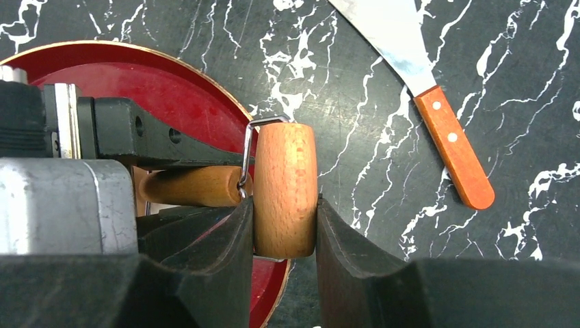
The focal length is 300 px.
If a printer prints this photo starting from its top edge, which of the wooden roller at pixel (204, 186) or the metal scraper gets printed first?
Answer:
the metal scraper
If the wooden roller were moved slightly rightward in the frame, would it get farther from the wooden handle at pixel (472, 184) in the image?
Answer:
no
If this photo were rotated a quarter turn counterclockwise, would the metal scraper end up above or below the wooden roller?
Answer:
above
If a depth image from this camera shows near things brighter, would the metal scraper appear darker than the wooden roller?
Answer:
yes
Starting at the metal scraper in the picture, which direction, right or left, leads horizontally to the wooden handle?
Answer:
right
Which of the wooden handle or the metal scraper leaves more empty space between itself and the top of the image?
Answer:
the wooden handle
